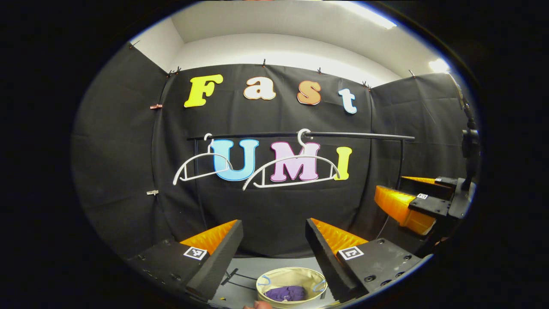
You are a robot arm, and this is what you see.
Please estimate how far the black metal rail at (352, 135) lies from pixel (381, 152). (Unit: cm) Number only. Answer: 84.7
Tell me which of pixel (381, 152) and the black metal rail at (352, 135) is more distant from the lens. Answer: pixel (381, 152)
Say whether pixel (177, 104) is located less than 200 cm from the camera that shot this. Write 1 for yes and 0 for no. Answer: 1
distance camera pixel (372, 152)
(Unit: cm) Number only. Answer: 101.4
